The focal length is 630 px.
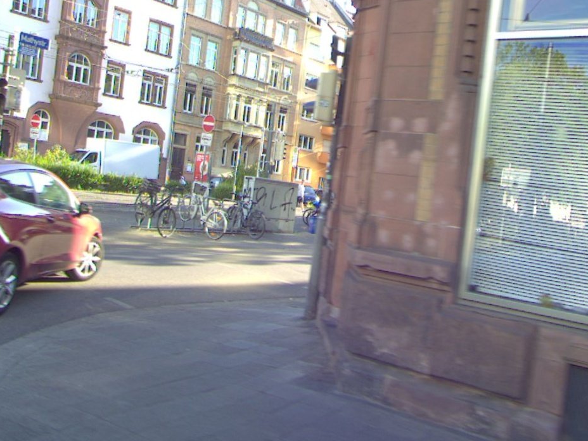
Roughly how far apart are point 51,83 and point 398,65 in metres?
41.6

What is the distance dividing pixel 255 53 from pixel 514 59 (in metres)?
51.0

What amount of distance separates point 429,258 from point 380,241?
1.33ft

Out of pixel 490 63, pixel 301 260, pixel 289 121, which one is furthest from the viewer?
pixel 289 121

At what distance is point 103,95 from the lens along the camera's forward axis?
44597mm

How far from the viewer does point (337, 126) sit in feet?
24.0

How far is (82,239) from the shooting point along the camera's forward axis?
8175mm

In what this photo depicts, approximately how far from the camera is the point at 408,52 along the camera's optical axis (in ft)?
14.7

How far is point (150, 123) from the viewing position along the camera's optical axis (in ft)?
157

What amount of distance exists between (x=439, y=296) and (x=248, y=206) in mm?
15537

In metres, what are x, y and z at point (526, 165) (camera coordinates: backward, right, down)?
(-4.32, 1.63, -0.38)

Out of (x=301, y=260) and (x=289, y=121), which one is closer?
(x=301, y=260)

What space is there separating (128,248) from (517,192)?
9546 millimetres

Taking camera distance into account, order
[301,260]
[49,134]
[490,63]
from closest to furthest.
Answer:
[490,63] → [301,260] → [49,134]

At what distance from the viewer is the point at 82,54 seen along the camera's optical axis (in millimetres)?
42519

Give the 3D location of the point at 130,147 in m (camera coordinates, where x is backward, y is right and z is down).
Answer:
(-41.44, -10.80, -4.65)

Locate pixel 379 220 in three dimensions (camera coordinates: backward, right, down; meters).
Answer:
(-4.57, 0.62, 0.00)

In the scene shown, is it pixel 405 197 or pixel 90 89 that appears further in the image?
pixel 90 89

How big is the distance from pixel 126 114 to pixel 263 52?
14.0 metres

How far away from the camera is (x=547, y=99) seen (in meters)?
4.24

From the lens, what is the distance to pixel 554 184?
4.14 m

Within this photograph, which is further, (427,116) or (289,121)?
(289,121)

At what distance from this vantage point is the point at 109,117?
4518 centimetres
